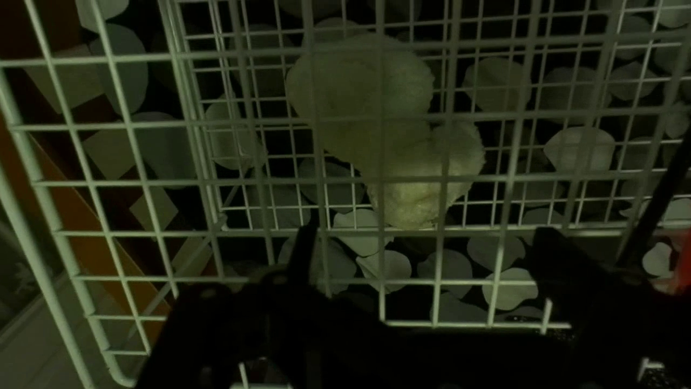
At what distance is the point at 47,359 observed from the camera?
3.580 feet

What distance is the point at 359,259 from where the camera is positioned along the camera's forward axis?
625mm

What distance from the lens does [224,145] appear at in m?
0.533

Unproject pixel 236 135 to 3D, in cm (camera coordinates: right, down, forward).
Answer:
(-14.0, -7.6, 49.5)

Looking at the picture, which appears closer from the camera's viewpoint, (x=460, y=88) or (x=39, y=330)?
(x=460, y=88)

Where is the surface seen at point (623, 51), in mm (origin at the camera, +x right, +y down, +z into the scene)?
(314, -166, 453)

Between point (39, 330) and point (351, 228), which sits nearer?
point (351, 228)

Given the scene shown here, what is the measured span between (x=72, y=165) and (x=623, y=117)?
66.4cm

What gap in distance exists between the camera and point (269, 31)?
1.557 ft

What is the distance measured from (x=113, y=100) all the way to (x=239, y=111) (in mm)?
186

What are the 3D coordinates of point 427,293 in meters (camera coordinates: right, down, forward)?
(0.130, 0.160, 0.652)

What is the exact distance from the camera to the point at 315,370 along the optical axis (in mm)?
99

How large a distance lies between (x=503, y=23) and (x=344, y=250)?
37.8 centimetres

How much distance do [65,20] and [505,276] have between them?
71.1 centimetres

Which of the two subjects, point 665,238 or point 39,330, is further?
point 39,330

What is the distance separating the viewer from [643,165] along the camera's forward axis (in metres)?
0.522

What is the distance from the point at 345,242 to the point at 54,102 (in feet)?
1.362

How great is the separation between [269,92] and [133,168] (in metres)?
0.229

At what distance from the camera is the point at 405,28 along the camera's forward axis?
45.2cm

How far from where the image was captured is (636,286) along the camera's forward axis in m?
0.112

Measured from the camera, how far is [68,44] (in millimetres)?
506
